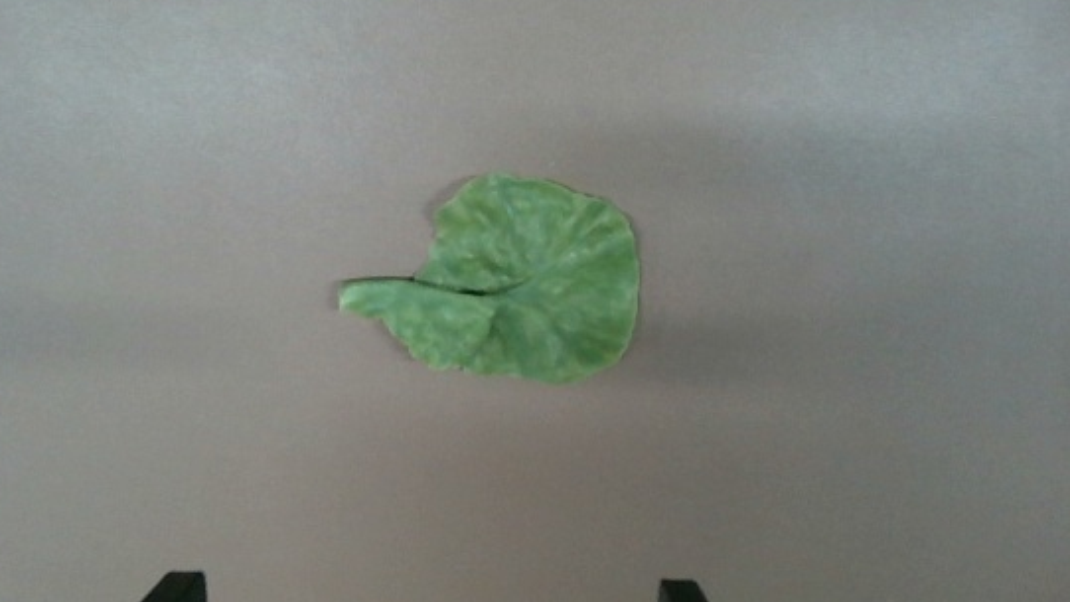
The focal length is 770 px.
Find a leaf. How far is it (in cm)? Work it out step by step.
Pixel: (526, 287)
Edge pixels: (480, 371), (504, 173)
Size in the image = sqrt((504 - 480)^2 + (371 - 173)^2) = 199 px
True size ≈ 10.1 cm
Depth = focal length * true size / size in the image = 770 * 10.1 / 199 = 39.1 cm
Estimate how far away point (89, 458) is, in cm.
40.7
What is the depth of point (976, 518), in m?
0.43
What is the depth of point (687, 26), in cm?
35.9
